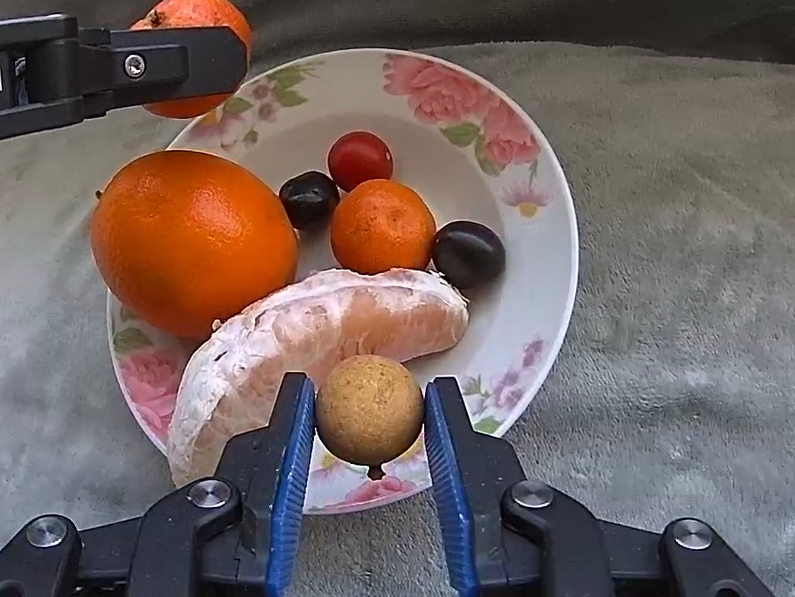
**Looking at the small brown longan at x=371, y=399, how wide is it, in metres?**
Just about 0.025 metres.

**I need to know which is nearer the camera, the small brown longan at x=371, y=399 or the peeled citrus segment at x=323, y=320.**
The small brown longan, by the look of it.

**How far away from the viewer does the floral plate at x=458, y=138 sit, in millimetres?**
Around 199 millimetres.

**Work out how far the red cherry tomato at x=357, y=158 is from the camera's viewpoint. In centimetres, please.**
I'd say 20.4 centimetres.

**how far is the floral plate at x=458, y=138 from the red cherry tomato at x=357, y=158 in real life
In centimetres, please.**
3.9 centimetres or so.

